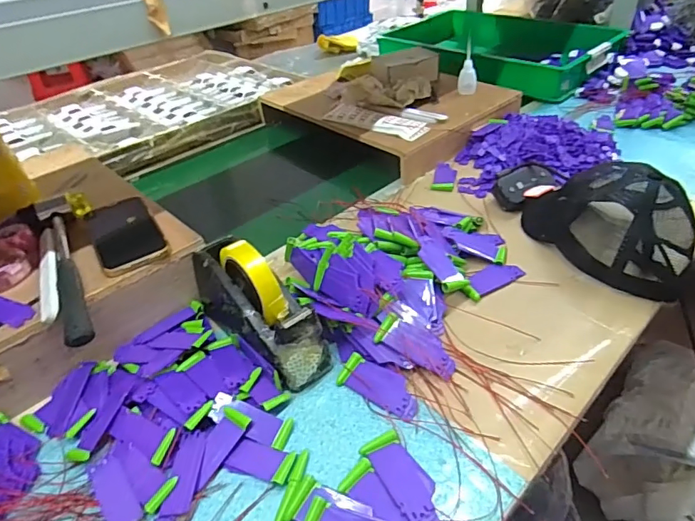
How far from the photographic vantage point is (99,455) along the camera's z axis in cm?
46.8

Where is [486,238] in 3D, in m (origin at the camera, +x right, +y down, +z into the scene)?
(0.197, -0.031, 0.667)

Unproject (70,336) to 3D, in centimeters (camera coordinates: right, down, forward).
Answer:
(-25.2, 6.9, 46.2)

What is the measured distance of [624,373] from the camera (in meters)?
1.21

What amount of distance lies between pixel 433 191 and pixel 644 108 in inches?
19.83

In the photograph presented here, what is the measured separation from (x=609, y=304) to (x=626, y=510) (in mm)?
661

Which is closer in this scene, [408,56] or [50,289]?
[50,289]

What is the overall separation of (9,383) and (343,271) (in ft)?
1.17

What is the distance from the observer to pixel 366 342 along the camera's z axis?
20.78 inches

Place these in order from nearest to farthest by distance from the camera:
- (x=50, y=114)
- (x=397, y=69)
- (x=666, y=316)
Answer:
(x=397, y=69) < (x=50, y=114) < (x=666, y=316)

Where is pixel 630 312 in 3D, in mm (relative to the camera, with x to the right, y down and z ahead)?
(330, 60, 545)

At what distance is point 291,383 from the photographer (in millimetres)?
499

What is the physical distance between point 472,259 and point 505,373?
18.0cm

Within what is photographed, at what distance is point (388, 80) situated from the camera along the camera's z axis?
3.272 feet

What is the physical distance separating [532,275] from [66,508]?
21.55 inches

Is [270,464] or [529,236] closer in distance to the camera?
[270,464]

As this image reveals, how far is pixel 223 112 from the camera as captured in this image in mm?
1054

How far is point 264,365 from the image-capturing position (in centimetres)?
51.4

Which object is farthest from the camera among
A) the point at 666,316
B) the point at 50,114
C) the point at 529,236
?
the point at 666,316

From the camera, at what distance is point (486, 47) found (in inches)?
56.38

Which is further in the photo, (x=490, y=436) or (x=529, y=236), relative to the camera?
(x=529, y=236)

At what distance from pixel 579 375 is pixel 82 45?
698mm

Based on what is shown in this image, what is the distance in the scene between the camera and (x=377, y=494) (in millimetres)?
409
